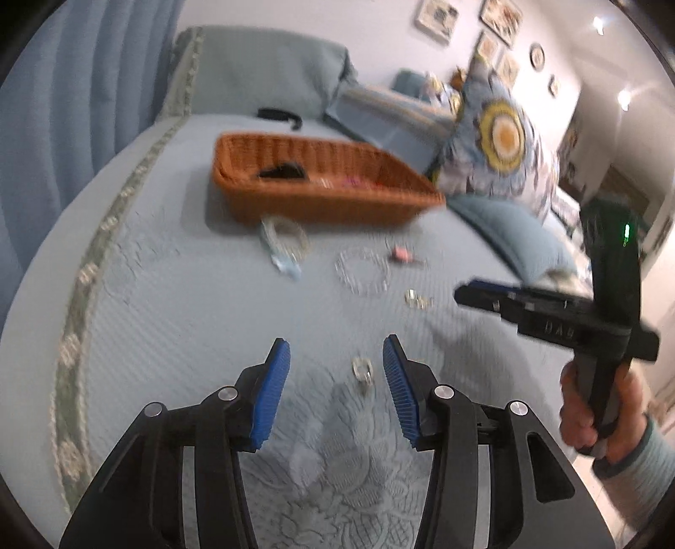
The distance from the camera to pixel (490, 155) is 46.1 cm.
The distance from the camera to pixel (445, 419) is 6.4 cm.
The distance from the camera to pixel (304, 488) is 11.1 cm.
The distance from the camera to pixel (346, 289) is 23.3 cm.
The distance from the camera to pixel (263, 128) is 68.1 cm.
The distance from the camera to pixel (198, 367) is 14.5 cm.
